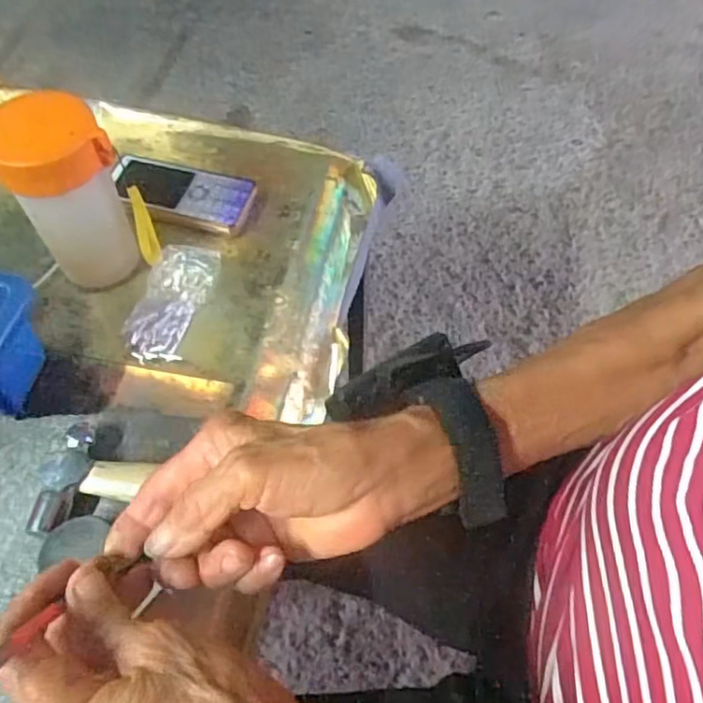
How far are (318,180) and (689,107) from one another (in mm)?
1295

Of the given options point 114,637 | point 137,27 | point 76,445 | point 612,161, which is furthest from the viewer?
point 137,27

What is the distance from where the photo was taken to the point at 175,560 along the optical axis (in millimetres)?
261

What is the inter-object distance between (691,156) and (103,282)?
4.355 ft

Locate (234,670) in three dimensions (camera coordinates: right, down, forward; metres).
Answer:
(-0.039, 0.107, 0.212)

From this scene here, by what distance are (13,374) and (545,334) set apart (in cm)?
91.7

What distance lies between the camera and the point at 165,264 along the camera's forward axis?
0.484 m

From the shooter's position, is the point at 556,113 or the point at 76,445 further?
the point at 556,113

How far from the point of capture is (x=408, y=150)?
1.393 m

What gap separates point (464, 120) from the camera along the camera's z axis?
145.8 cm

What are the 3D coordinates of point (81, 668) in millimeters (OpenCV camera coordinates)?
(-89, 105, 208)

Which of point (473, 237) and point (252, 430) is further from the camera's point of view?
point (473, 237)

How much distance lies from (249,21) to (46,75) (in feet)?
1.719

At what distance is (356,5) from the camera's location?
173.1cm

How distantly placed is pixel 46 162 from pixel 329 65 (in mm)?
1326

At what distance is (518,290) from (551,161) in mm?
374

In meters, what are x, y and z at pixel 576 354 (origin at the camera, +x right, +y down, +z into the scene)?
(0.106, 0.002, 0.297)

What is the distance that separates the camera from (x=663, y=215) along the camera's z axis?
127.6 centimetres

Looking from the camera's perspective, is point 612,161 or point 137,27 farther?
point 137,27

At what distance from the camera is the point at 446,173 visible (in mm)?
1362

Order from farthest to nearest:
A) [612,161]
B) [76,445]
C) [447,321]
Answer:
[612,161] → [447,321] → [76,445]

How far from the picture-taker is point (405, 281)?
119.7 centimetres

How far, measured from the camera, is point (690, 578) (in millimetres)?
230
